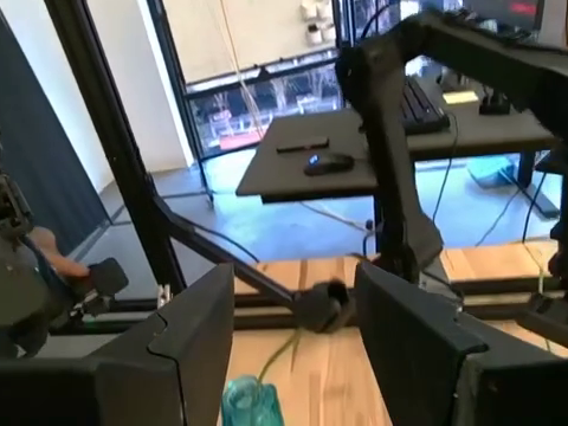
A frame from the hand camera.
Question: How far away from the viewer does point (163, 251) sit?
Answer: 0.579 meters

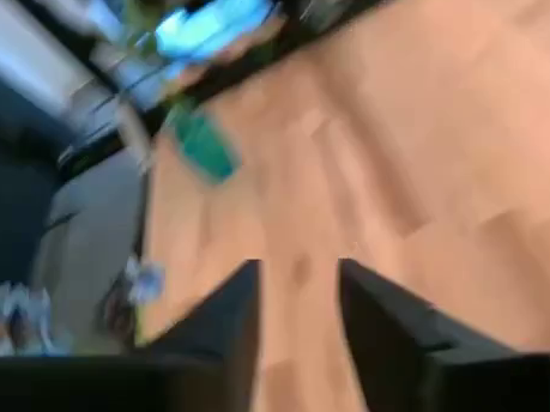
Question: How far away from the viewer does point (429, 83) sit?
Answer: 0.542 meters

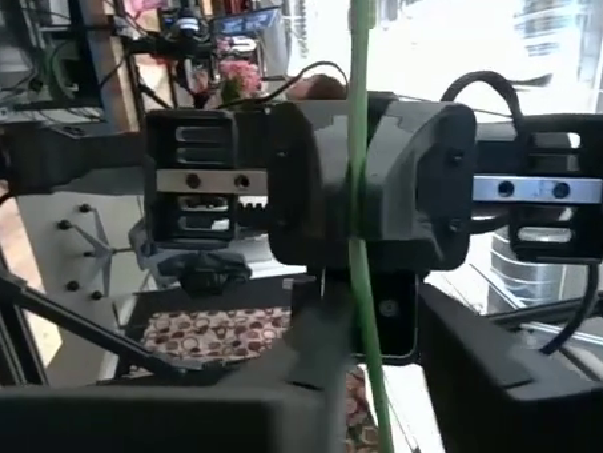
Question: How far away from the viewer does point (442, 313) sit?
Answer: 0.083 meters

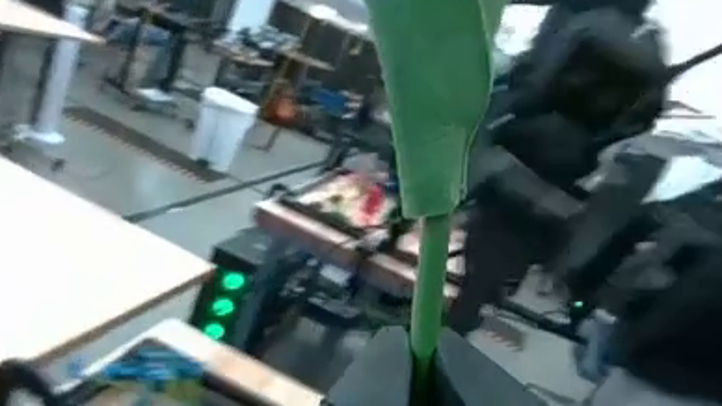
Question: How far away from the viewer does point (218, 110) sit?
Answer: 4.951 meters

